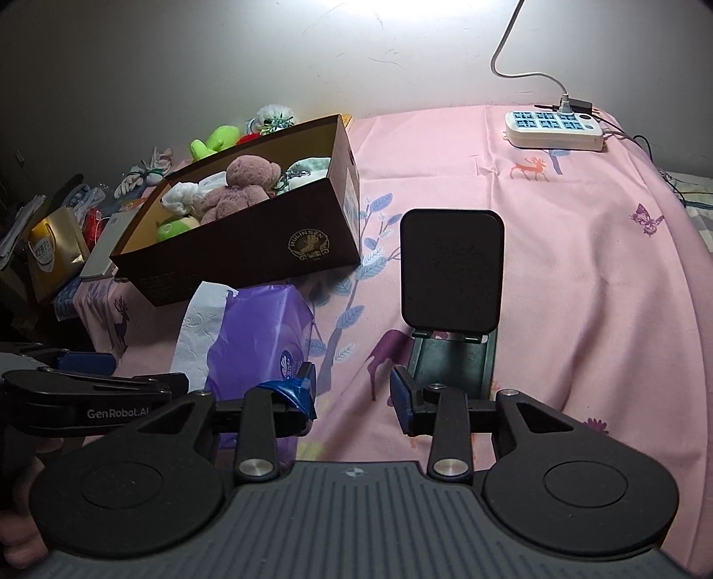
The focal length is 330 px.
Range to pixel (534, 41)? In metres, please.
0.448
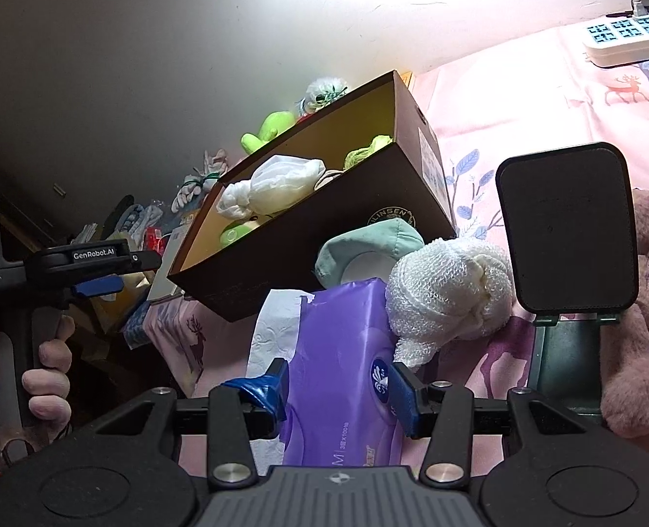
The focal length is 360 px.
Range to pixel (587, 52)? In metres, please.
0.332
